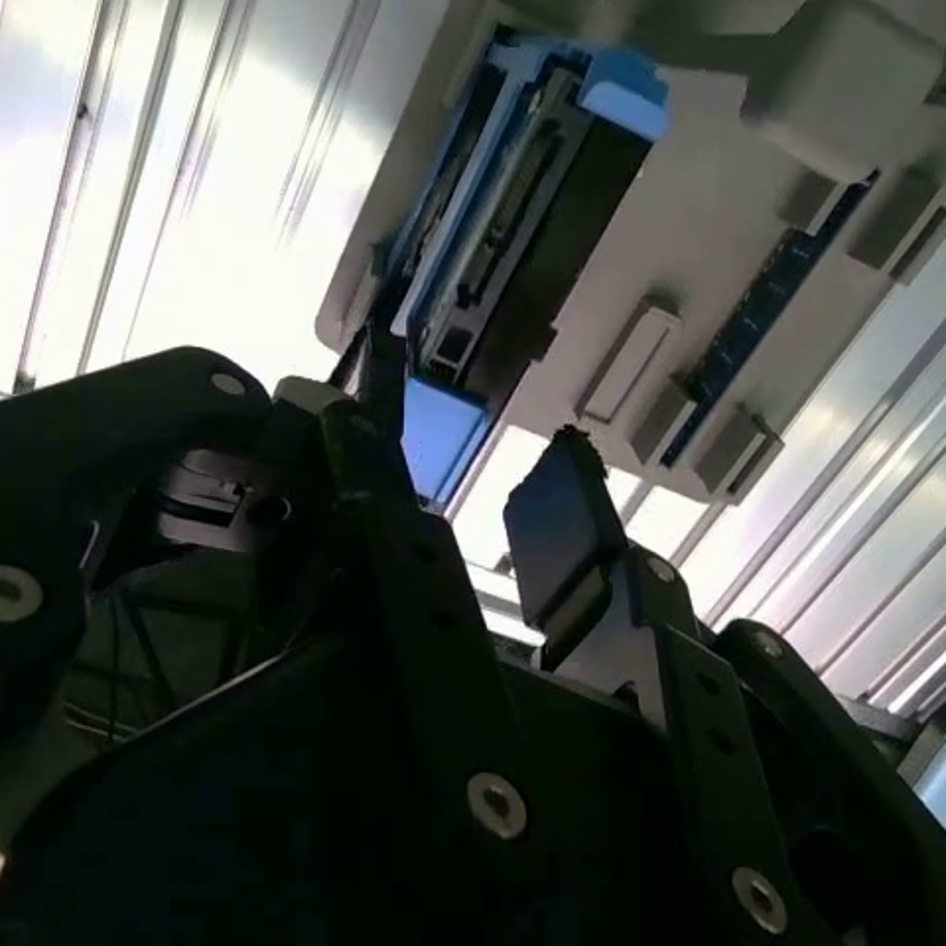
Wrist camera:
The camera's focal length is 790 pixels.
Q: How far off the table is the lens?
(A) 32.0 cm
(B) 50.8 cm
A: (A)
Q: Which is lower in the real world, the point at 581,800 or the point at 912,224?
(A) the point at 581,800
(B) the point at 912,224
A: (B)
